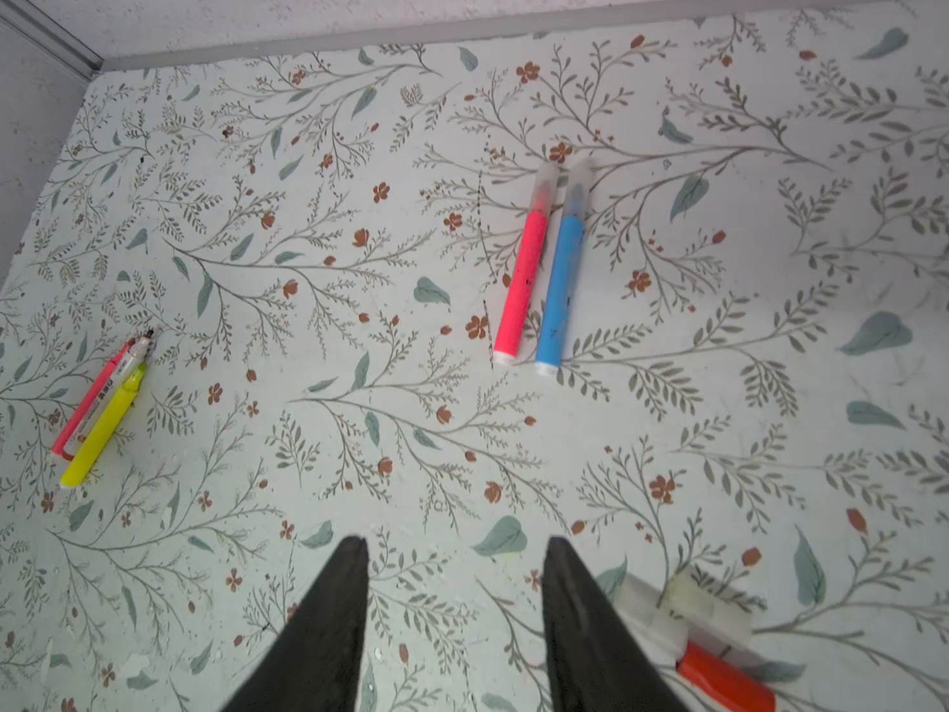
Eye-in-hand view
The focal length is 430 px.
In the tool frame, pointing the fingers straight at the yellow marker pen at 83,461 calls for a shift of 330 mm left and 196 mm down.
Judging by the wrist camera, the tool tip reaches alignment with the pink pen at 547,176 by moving up.
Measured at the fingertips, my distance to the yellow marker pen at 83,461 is 448 mm.
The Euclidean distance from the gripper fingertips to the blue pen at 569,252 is 218 mm.
